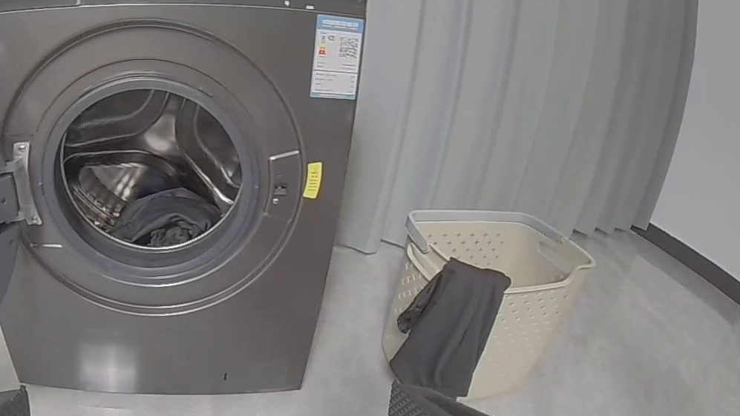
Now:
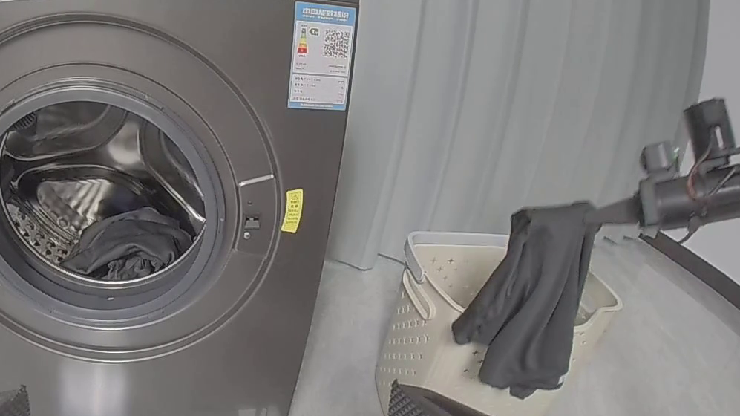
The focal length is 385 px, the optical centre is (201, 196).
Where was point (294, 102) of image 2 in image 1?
[315, 93]
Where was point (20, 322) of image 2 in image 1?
[76, 281]
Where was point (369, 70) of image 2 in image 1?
[374, 68]
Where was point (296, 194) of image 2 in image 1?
[316, 166]
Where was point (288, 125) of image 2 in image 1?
[309, 113]
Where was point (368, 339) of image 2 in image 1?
[373, 312]
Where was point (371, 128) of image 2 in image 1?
[376, 119]
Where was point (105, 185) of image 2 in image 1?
[139, 169]
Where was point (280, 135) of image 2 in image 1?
[303, 119]
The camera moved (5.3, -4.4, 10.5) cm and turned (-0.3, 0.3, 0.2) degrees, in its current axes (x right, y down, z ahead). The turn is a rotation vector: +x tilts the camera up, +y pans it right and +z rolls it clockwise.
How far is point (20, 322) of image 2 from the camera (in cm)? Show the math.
Match in image 1: (76, 281)
Lens distortion: too large to triangulate
Depth by eye ~ 51.8 cm
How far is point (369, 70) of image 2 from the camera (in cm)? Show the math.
Match in image 1: (374, 68)
Lens distortion: too large to triangulate
Depth by eye ~ 96.1 cm
